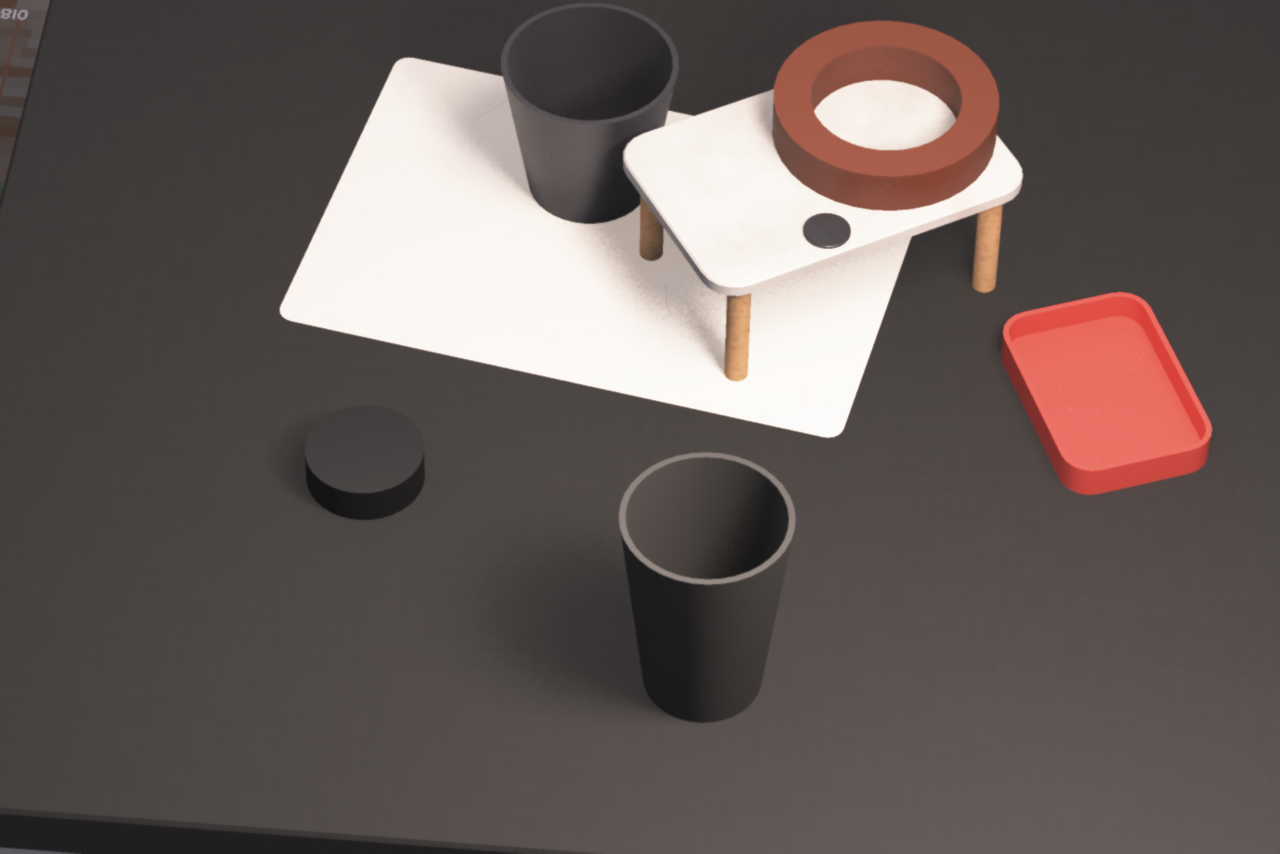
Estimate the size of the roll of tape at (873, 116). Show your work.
True span ≈ 11.2 cm
Opposite edges: (773, 116), (997, 116)
Span in pixels = 997 − 773 = 224 px
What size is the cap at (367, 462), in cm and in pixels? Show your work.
True span ≈ 5.8 cm
Opposite edges: (305, 462), (424, 462)
Span in pixels = 424 − 305 = 119 px
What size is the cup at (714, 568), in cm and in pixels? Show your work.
True span ≈ 12.9 cm
Opposite edges: (697, 453), (736, 714)
Span in pixels = √((736 − 697)² + (714 − 453)²) = 264 px
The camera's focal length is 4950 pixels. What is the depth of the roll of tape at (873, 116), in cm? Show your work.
Depth = focal length × true span / span in pixels = 4950 × 11.2 / 224 = 247.5 cm
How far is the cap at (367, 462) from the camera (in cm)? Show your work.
Depth = focal length × true span / span in pixels = 4950 × 5.8 / 119 = 241.3 cm
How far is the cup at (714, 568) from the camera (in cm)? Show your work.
Depth = focal length × true span / span in pixels = 4950 × 12.9 / 264 = 241.9 cm
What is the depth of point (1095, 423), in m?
2.465
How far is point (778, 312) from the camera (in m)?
2.519
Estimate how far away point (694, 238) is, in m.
2.448
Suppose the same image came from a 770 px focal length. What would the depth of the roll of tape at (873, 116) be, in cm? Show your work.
Depth = focal length × true span / span in pixels = 770 × 11.2 / 224 = 38.5 cm
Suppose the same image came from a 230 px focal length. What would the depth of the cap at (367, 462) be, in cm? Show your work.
Depth = focal length × true span / span in pixels = 230 × 5.8 / 119 = 11.2 cm
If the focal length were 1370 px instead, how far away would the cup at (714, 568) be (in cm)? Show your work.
Depth = focal length × true span / span in pixels = 1370 × 12.9 / 264 = 66.9 cm
